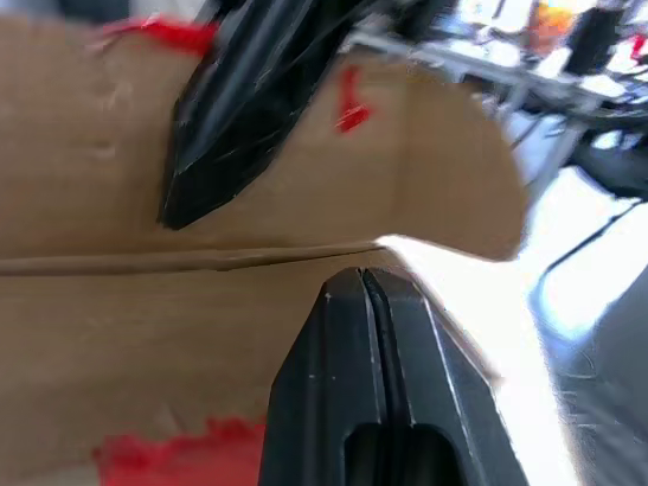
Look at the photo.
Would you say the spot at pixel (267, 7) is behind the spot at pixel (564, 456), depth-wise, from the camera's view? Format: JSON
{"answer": false}
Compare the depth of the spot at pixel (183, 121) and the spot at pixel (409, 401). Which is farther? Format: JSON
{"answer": "spot at pixel (183, 121)"}
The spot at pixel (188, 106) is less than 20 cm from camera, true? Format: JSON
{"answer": true}
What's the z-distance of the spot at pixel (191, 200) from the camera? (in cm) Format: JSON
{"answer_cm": 12.4}
